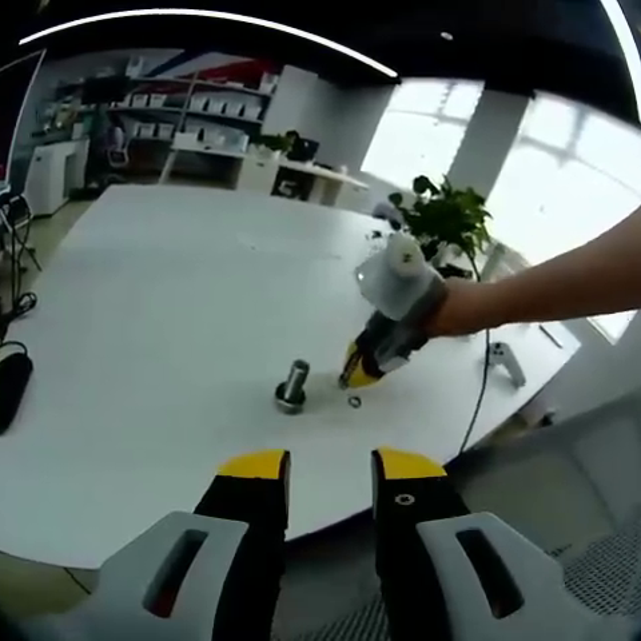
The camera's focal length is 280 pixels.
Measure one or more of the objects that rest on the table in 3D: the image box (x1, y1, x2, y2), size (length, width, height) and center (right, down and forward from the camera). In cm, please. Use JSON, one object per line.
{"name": "metal bolt", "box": [275, 359, 310, 414], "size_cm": [3.3, 2.3, 6.6], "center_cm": [-3.2, 7.9, 30.9]}

